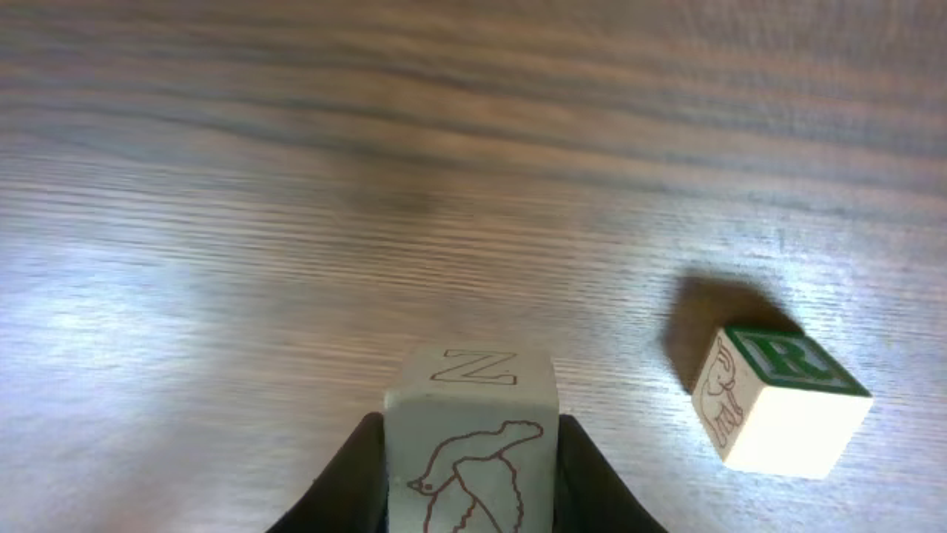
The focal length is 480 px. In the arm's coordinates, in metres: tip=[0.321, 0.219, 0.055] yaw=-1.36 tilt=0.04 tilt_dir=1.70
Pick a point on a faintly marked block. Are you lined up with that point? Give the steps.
Faintly marked block: pixel (471, 401)
Going straight down, the gripper lands at: (468, 441)
Error right in the image ~ 0.000 m
Error up in the image ~ 0.015 m
Image right, in the arm's axes = (cos(yaw), sin(yaw)) = (cos(-1.36), sin(-1.36)) = (0.209, -0.978)
Image up, in the arm's axes = (-sin(yaw), cos(yaw)) = (0.978, 0.209)
Move = error right * image right + error up * image up = 0.000 * (0.209, -0.978) + 0.015 * (0.978, 0.209) = (0.015, 0.003) m
Goal = tip + move = (0.321, 0.219) + (0.015, 0.003) = (0.336, 0.222) m
Distance to move = sqrt(0.015**2 + 0.003**2) = 0.015 m
Lined up (within 0.02 m)? 0.015 < 0.02, so yes
